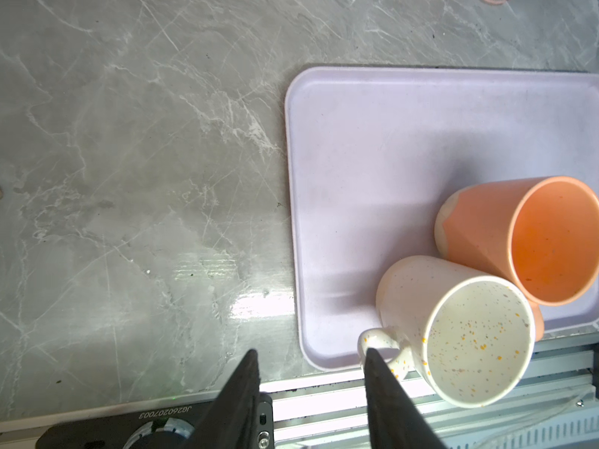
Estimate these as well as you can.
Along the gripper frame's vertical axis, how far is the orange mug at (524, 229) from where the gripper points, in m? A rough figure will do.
0.03 m down
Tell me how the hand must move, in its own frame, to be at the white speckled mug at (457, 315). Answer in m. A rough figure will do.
0.14 m right / 0.10 m down / 0.12 m forward
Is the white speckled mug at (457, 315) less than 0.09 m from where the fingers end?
No
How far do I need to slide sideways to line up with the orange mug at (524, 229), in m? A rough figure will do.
0.20 m right
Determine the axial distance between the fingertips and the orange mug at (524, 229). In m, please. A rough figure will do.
0.15 m
